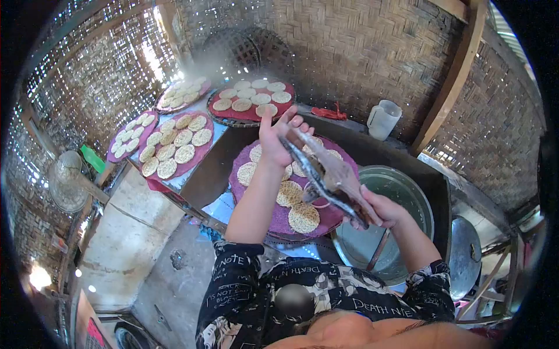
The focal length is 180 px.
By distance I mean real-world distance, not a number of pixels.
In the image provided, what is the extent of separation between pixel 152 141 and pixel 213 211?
0.402 m

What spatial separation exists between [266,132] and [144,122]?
2.557 feet

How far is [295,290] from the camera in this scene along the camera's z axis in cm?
25.5

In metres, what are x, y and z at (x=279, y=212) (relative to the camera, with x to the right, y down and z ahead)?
(0.000, 0.099, 0.475)

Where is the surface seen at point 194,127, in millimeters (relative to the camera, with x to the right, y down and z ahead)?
(-333, -188, 627)

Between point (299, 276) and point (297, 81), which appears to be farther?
point (297, 81)

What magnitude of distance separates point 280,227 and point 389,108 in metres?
0.689

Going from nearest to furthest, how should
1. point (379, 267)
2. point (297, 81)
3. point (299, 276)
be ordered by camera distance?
point (299, 276) → point (379, 267) → point (297, 81)

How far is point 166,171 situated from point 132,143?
33.0 cm

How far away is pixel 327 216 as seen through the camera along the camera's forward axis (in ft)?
1.496

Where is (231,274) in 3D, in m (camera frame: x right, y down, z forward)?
(-0.078, 0.161, 0.252)

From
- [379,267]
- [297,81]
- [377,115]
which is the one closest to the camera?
[379,267]

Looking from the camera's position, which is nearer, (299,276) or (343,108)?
(299,276)

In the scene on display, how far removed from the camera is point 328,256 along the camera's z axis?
1.961 feet

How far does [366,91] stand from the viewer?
66.1 cm

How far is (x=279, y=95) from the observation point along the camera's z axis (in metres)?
0.687

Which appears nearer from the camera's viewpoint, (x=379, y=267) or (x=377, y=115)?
(x=379, y=267)

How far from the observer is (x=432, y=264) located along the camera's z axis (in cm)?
22.4

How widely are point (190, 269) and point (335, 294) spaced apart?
1.411 metres

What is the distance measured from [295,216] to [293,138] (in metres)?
0.212

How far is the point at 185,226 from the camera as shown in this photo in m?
1.413

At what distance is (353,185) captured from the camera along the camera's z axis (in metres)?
0.307

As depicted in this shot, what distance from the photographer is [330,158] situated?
312 mm
